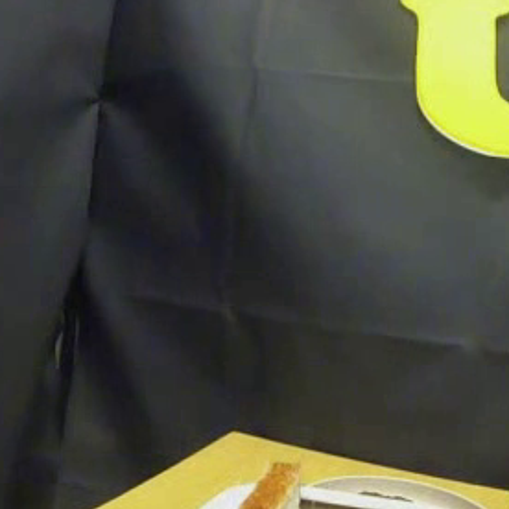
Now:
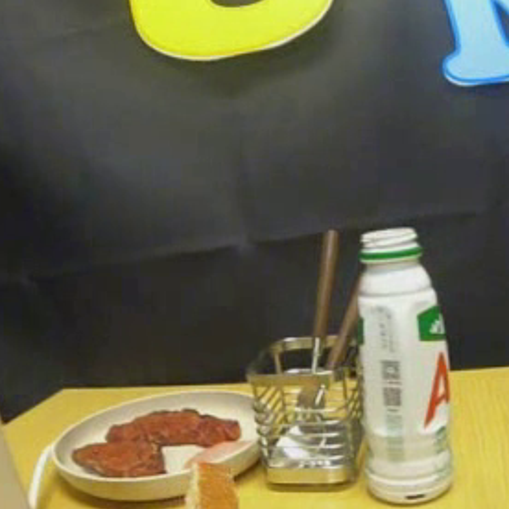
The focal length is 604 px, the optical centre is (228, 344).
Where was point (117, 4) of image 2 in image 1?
[401, 63]
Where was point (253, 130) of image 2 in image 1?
out of view
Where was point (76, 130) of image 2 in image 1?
[334, 179]
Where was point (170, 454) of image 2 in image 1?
out of view
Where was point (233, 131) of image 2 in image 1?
[493, 231]
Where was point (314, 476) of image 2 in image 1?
out of view
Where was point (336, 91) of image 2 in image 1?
out of view
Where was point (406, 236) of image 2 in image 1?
out of view
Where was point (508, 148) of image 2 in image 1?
out of view
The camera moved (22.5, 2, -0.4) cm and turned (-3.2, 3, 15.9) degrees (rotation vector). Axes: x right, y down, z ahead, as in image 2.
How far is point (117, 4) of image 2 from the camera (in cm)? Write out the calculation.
In image 1: (401, 63)
Lens distortion: too large to triangulate
Estimated depth ≈ 69.6 cm
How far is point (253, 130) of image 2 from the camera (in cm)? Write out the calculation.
In image 1: out of view, so can't triangulate
Estimated depth ≈ 68.7 cm
